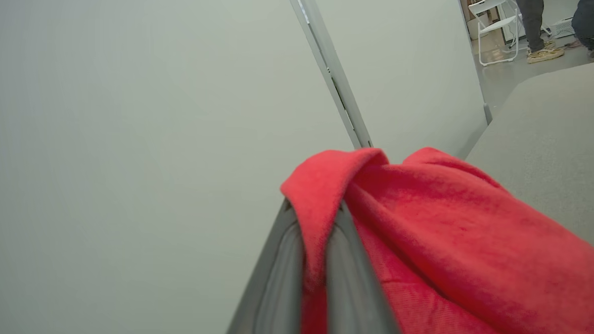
Tell me how far it is between the spot at <553, 138> and the white chair @ <500, 26>. In mm, please. 3140 mm
How far back from the spot at <53, 226> is the spot at <543, 184> along the optical axis in mm? 102 mm
Depth-wise, the white chair @ <500, 26> or the spot at <559, 157>: which comes first? The spot at <559, 157>
Camera distance of the spot at <212, 36> in mm? 492 mm
